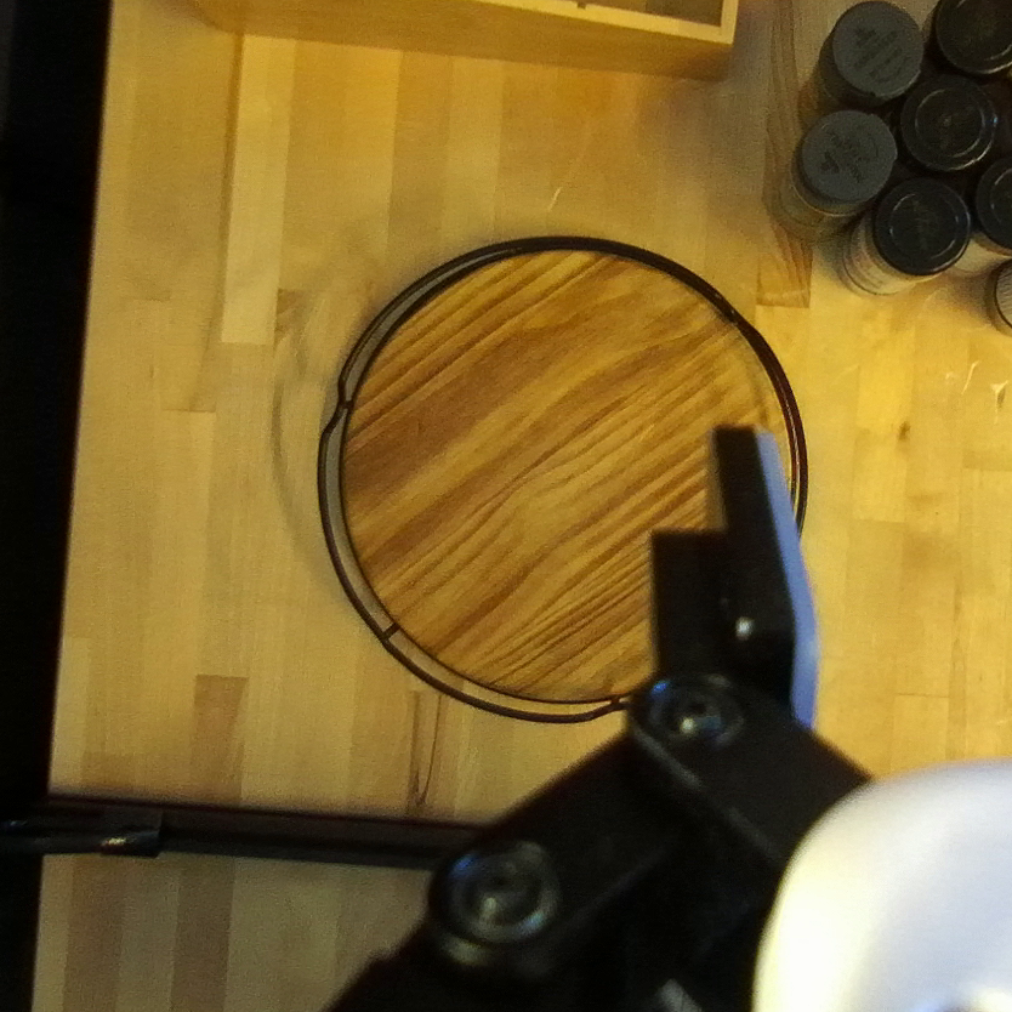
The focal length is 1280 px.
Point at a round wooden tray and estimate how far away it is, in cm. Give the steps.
Pixel: (552, 369)
Edge pixels: (380, 637), (708, 287)
Apparent size = √((708 - 380)² + (637 - 287)²) = 480 px
Real size ≈ 24.5 cm
Depth = focal length · real size / apparent size = 1280 · 24.5 / 480 = 65.3 cm
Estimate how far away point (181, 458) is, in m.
0.676
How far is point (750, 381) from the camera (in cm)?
64.7
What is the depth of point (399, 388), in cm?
65.0
